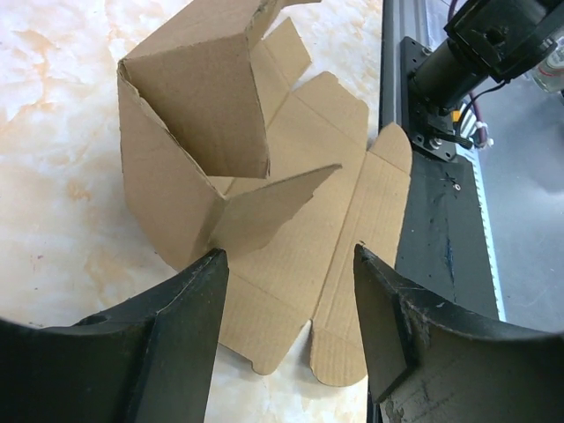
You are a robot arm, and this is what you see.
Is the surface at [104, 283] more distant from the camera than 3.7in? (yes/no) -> Yes
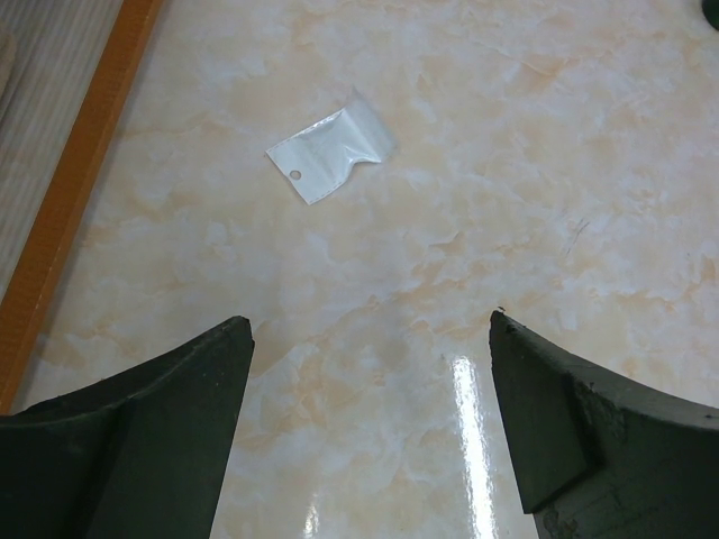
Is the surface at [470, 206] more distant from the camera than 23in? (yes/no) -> No
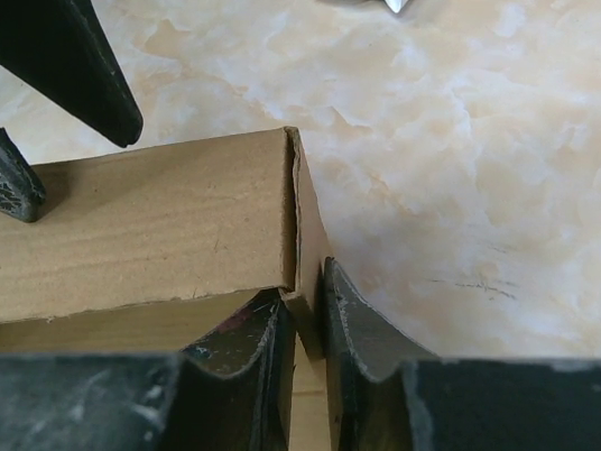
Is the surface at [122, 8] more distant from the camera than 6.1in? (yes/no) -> Yes
